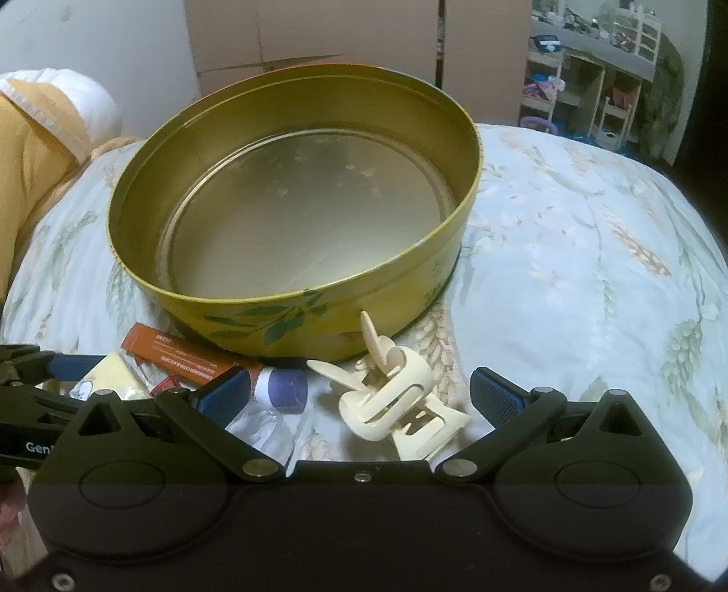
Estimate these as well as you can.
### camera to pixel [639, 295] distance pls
19.6 centimeters

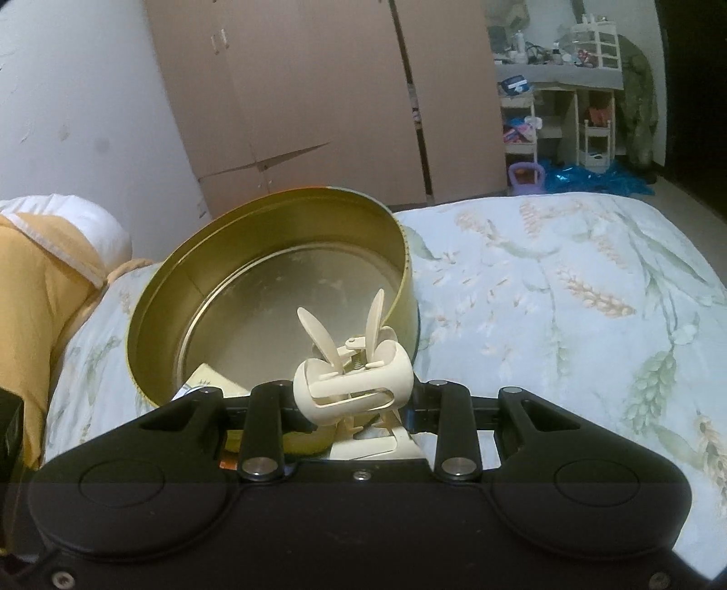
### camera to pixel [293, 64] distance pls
129.7 centimeters

